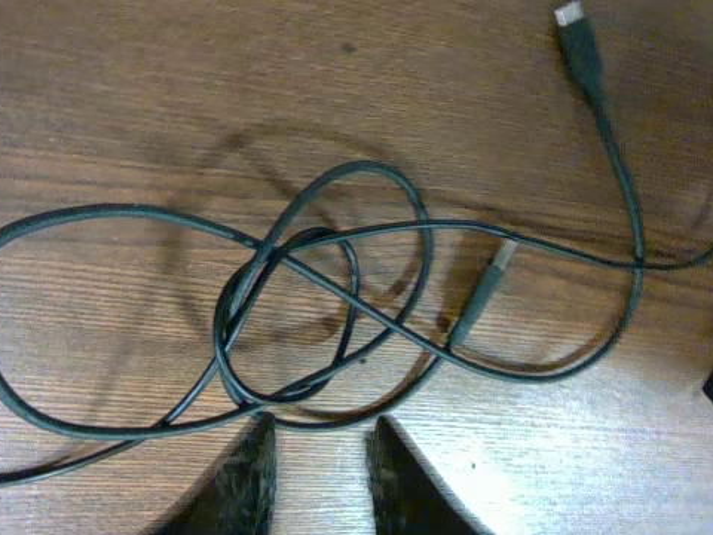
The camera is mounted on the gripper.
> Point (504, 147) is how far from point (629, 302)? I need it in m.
0.101 m
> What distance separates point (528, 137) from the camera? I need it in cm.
20.5 cm
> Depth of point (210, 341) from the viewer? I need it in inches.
7.4 in
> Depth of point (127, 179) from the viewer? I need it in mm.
170 mm
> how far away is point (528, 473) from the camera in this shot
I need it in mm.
241 mm
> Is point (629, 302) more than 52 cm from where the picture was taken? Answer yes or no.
no
